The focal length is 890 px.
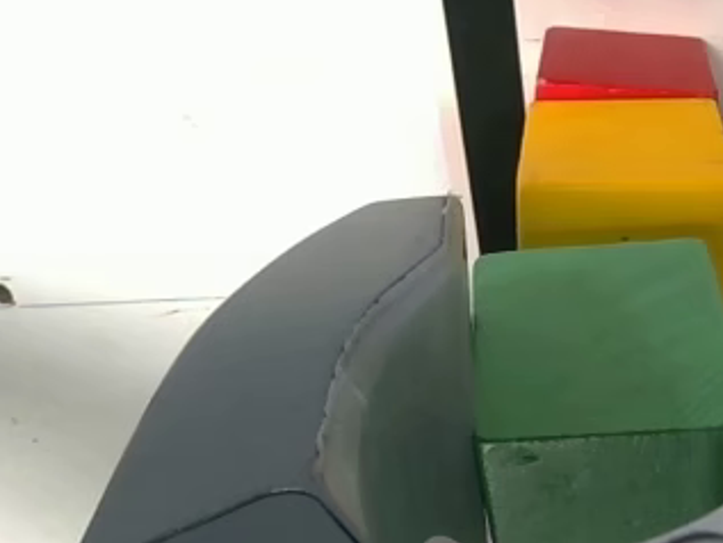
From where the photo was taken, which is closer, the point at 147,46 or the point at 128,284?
the point at 147,46

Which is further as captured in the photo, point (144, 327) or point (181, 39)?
point (144, 327)

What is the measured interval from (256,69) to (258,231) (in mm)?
52

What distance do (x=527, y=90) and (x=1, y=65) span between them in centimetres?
15.0

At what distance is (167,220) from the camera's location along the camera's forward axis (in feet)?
0.93

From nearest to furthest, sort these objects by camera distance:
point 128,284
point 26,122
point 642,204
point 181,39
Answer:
point 642,204
point 181,39
point 26,122
point 128,284

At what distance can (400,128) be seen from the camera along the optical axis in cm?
25.0

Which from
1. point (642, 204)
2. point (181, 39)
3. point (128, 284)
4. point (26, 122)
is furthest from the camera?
point (128, 284)

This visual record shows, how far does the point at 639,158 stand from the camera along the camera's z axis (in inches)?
6.78

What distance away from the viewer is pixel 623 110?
0.19m

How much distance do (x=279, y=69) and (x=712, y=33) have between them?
0.377 feet

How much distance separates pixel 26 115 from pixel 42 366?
98 millimetres

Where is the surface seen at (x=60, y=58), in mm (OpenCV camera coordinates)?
(-83, -60, 261)

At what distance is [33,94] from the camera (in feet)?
0.88

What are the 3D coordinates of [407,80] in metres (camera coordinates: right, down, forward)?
(0.013, -0.051, 0.242)

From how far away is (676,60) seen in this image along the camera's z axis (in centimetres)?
20.6

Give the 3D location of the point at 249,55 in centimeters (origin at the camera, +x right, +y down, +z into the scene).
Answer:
(-3.0, -5.9, 24.8)

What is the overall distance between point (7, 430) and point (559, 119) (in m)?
0.26

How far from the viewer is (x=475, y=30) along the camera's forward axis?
0.23 metres

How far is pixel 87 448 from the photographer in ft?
1.14

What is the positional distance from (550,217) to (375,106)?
0.09 meters

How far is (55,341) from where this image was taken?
321 millimetres
